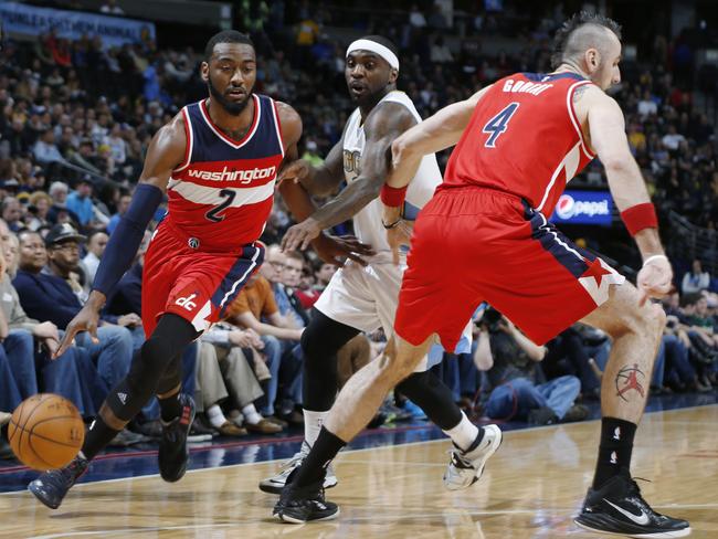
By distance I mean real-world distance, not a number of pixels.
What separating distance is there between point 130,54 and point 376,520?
2749cm

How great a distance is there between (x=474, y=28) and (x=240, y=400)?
3675 centimetres

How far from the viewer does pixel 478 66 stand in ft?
157

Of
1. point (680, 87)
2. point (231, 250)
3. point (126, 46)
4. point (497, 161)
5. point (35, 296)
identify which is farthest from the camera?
point (680, 87)

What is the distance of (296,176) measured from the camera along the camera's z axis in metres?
10.1

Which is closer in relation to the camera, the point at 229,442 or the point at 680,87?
the point at 229,442

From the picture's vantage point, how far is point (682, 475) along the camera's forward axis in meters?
11.2

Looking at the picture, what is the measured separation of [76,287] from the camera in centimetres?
1516

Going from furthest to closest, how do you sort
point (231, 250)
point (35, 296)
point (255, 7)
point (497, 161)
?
point (255, 7) → point (35, 296) → point (231, 250) → point (497, 161)

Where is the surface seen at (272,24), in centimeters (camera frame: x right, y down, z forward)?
(-179, -505, 4428)

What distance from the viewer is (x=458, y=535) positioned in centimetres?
808

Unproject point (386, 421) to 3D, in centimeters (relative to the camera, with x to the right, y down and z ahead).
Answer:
(22, 123, 1734)

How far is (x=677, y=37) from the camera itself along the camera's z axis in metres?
54.0

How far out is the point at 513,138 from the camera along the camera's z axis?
7.89 m

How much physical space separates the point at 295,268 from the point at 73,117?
490 inches

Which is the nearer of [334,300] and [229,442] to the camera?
[334,300]

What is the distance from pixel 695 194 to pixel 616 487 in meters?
35.7

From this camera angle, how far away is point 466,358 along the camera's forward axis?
1916 centimetres

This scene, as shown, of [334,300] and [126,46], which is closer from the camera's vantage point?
[334,300]

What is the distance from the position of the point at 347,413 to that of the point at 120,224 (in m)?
1.28

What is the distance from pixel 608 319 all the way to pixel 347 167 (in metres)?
2.61

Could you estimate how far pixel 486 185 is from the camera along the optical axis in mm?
7879

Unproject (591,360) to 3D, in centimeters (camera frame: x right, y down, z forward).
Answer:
(234, 92, 2164)
